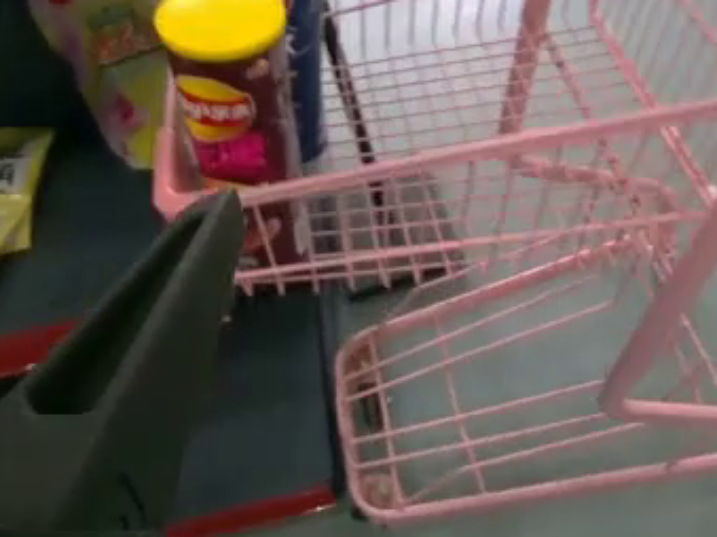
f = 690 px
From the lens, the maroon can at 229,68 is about 37.6 cm away.
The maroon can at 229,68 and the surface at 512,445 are 83.1 cm apart.
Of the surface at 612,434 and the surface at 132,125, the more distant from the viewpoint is the surface at 612,434.
